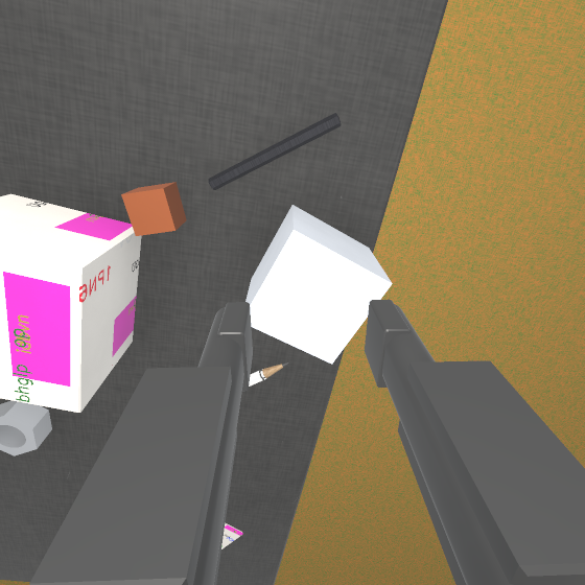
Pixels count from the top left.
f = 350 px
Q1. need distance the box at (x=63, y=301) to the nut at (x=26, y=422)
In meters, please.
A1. About 0.175 meters apart.

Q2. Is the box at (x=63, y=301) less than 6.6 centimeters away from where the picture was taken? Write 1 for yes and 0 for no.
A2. 0

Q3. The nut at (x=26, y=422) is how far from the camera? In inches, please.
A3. Estimated at 10.6 inches.

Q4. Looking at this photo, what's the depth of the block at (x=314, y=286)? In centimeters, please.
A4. It's roughly 17.8 centimeters from the lens.

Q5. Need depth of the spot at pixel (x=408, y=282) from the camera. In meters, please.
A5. It's about 1.161 meters away.

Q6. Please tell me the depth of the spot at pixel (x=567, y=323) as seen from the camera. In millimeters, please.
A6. Roughly 1236 millimeters.

